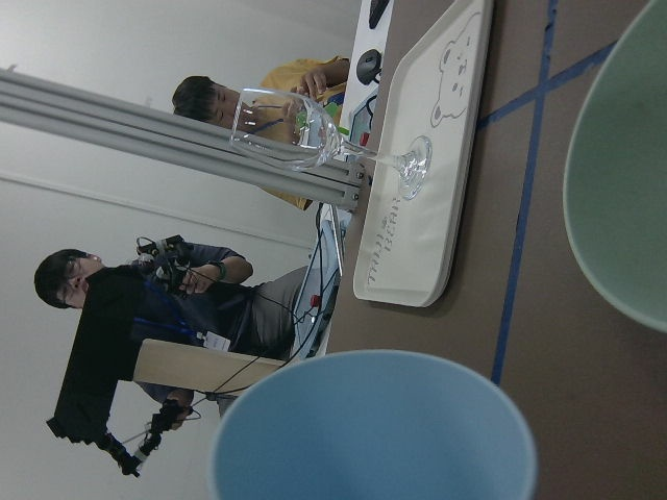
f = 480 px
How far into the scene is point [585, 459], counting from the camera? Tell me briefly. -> Approximately 236 millimetres.
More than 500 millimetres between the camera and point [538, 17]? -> no
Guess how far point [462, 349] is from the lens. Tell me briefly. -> I'd estimate 361 millimetres.
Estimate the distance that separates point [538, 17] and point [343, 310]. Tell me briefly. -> I'd say 420 millimetres.
